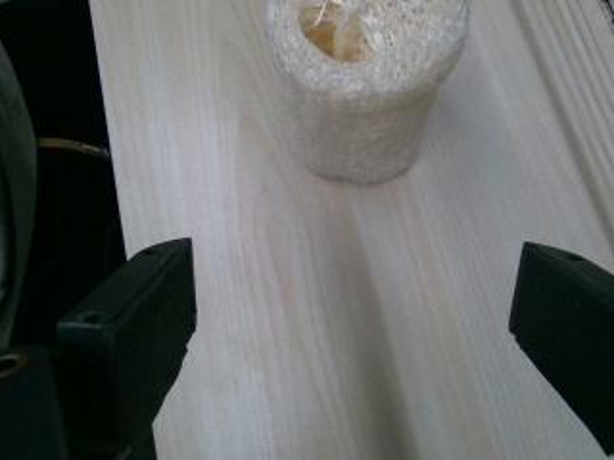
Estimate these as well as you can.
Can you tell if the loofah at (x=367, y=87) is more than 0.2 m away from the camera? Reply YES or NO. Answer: NO.
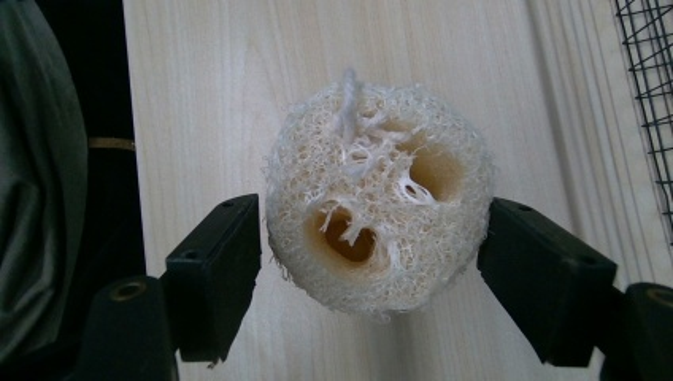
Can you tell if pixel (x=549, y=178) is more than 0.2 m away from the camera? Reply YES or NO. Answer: NO.
